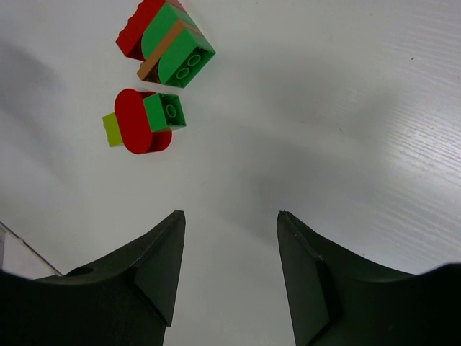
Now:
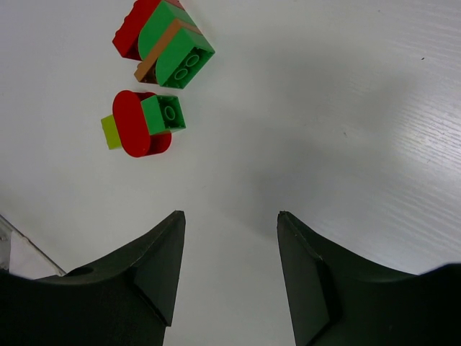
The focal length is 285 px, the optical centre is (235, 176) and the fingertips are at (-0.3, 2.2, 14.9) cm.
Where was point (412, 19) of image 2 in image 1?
[402, 21]
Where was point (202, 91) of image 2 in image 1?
[202, 91]
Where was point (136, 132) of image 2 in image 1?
[138, 129]
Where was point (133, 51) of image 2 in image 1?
[136, 51]
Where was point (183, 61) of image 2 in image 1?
[185, 60]
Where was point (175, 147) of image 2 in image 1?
[175, 146]
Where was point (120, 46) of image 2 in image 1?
[123, 46]
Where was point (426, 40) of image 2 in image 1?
[414, 41]
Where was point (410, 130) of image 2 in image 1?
[398, 135]
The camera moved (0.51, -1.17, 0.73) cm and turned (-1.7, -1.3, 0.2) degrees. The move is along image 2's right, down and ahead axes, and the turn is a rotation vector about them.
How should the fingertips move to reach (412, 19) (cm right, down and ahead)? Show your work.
Match in image 1: (402, 21)
Lens distortion: small
Without the rotation = (402, 21) rotated by (1.7, 1.3, -0.2) degrees = (413, 7)
Parallax in y = 7 - 19 = -12 px
Pixels from centre = 7 - 176 = -169 px
Depth = (focal length * move down - pixels from centre * move ahead) / parallax = (285 * (-1.17) - (-169) * 0.73) / (-12) = (-333.45 - (-123.37)) / (-12) = -210.08 / (-12) = 17.5 cm
Right of the camera: about 11.0 cm
Down from the camera: about -9.8 cm
Offset = (right, down, depth) - fingertips = (11.0, -9.8, 17.5) - (-0.3, 2.2, 14.9) = (11.3, -12.0, 2.6) cm
Between the fingers? no
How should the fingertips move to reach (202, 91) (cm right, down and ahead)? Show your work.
Match in image 1: (202, 91)
Lens distortion: small
Without the rotation = (202, 91) rotated by (1.7, 1.3, -0.2) degrees = (208, 82)
Parallax in y = 82 - 91 = -9 px, too small to triangulate
Estimated depth: about 25.8 cm
Right of the camera = (x - centre x) * depth / focal length = (202 - 235) * 25.8 / 285 = -3.0 cm
Down from the camera = (y - centre y) * depth / focal length = (91 - 176) * 25.8 / 285 = -7.7 cm
Offset = (right, down, depth) - fingertips = (-3.0, -7.7, 25.8) - (-0.3, 2.2, 14.9) = (-2.7, -9.9, 10.9) cm
Between the fingers? no
